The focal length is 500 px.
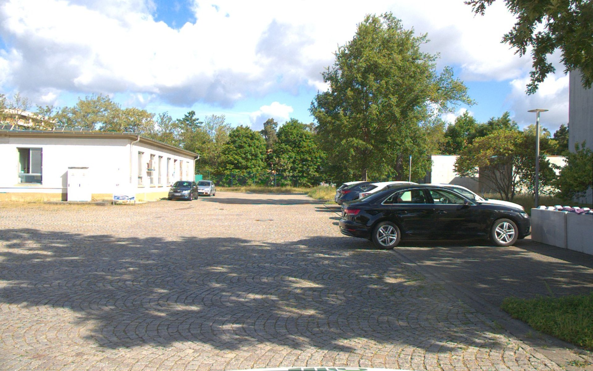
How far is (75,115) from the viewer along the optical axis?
7808 cm

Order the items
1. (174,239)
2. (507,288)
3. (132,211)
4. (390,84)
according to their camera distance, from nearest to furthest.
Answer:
(507,288) < (174,239) < (132,211) < (390,84)

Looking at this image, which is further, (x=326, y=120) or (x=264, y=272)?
(x=326, y=120)

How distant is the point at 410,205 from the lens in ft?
38.7

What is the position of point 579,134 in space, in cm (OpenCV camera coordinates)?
(1648, -272, 2958)

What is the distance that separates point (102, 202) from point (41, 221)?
1053cm

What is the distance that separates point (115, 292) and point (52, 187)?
89.3ft

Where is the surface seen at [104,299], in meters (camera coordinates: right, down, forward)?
(-2.80, 1.58, 7.11)

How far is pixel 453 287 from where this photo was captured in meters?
7.65

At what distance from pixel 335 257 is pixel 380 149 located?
24.0m

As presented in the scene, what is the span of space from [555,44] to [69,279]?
28.4ft

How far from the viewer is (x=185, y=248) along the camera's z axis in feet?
43.1

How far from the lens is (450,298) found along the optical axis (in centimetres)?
692

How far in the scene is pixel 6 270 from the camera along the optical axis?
975 centimetres

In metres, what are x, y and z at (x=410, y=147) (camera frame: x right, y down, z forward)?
(7.42, -2.28, 33.96)

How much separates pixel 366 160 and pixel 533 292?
26247mm

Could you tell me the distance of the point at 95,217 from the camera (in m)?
23.2

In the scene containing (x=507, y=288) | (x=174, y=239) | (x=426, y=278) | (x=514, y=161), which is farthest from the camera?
(x=514, y=161)

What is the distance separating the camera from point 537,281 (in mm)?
7877

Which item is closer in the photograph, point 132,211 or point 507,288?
point 507,288

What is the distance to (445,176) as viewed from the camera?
5960cm

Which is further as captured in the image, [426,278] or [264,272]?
[264,272]

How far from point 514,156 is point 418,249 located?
14.6m
